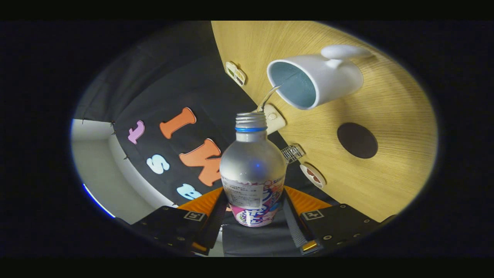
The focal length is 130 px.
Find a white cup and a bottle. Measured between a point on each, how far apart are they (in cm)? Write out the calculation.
White cup: pixel (326, 78), depth ~ 7.7 cm
Bottle: pixel (252, 163), depth ~ 9.2 cm
Offset across the image ~ 10.0 cm
Depth offset = 9.2 - 7.7 = 1.5 cm
Total distance = sqrt(offset across the image**2 + depth offset**2) = sqrt(10.0**2 + 1.5**2) = 10.1 cm
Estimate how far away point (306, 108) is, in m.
0.114
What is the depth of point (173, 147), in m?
0.748
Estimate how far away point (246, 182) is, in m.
0.092
